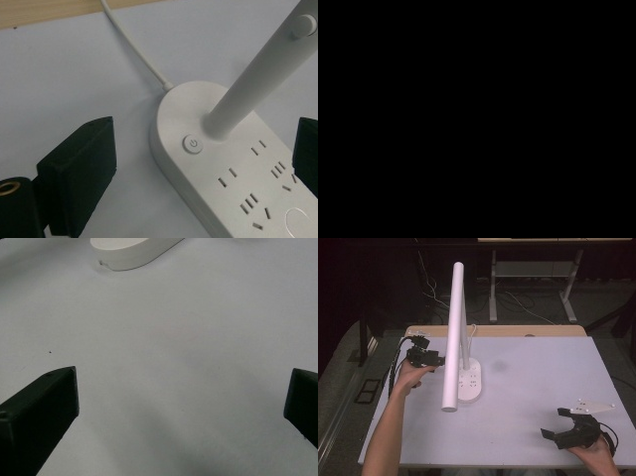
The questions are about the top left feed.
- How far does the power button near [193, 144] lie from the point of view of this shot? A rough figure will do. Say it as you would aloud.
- seven inches
